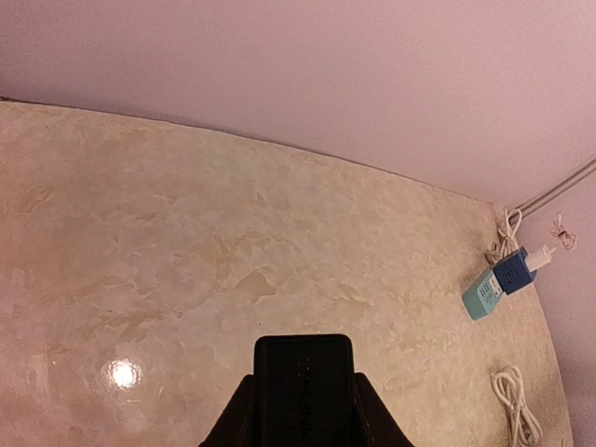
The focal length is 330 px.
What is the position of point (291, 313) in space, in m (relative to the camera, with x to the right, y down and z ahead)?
(-0.007, 0.086, 0.311)

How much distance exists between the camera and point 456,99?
0.407 metres

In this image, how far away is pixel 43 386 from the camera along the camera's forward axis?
0.545 ft

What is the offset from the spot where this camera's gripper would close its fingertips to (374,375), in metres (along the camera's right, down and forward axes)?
(0.080, 0.113, 0.229)

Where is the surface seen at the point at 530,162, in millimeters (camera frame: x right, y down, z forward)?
(512, -136, 596)

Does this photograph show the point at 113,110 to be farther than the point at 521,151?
No

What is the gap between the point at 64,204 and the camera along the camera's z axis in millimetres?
240

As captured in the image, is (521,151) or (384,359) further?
(521,151)

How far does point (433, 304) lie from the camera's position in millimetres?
431

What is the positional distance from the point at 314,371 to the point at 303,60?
0.325 m

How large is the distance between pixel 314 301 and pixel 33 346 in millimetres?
263

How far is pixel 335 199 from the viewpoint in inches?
16.88

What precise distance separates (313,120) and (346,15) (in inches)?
5.94

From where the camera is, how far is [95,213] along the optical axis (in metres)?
0.253

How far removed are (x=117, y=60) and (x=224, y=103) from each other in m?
0.133

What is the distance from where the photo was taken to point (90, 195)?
258 mm

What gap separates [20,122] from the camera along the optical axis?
24.2 cm

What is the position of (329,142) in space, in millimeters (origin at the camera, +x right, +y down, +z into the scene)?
(42, -113, 451)

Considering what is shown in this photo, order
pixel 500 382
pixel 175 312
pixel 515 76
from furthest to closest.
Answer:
pixel 500 382 > pixel 515 76 > pixel 175 312

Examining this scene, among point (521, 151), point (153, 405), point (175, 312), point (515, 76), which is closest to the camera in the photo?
point (153, 405)

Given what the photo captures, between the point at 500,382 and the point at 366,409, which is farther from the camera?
the point at 500,382

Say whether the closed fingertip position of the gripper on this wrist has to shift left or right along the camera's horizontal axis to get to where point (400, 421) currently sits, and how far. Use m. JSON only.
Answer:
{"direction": "right", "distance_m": 0.112}

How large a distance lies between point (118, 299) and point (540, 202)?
100.1cm

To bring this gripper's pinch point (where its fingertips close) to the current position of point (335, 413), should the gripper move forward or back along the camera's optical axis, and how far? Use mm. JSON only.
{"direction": "back", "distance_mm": 24}

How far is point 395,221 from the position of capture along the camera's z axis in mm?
478

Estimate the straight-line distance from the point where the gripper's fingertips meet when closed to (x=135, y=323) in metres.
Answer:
0.191

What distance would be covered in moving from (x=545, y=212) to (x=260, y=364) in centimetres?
99.9
